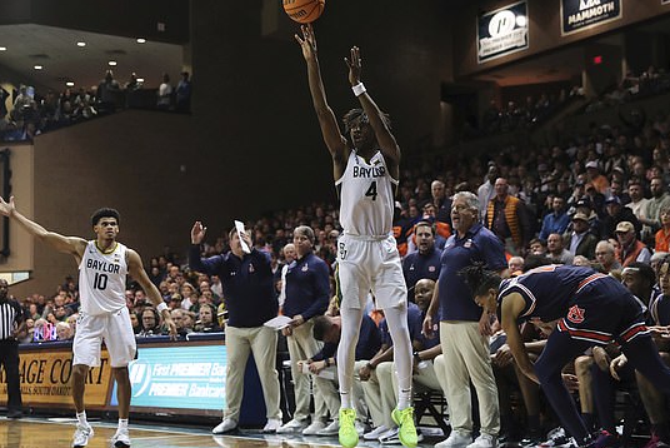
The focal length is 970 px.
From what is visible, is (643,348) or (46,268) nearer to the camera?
(643,348)

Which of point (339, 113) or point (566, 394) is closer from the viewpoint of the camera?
point (566, 394)

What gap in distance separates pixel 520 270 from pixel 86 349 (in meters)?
4.10

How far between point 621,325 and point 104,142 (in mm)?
18778

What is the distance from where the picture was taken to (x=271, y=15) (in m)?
24.4

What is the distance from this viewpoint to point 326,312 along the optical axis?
1074 centimetres

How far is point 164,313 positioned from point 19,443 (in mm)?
1831

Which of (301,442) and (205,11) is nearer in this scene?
(301,442)

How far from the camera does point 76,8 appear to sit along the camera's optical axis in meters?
23.9

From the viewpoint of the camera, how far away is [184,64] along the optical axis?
2499 centimetres

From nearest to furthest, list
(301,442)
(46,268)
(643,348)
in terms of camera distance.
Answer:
(643,348) → (301,442) → (46,268)

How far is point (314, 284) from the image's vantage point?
10.1 metres

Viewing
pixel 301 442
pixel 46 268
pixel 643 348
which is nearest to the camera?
pixel 643 348

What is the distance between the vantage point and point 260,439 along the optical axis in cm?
919

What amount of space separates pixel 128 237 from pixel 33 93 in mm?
4265

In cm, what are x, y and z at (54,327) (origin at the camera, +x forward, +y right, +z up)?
(1727, -499, -183)

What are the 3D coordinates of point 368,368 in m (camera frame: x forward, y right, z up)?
(9.06, 0.31, -1.35)

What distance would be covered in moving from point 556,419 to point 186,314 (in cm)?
670

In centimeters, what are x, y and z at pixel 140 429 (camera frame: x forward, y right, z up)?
(1057, -212, -224)

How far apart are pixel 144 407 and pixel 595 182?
7.09 meters

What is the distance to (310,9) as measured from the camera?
681 centimetres

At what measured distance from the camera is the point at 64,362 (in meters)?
13.4

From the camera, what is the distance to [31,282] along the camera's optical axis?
74.3ft
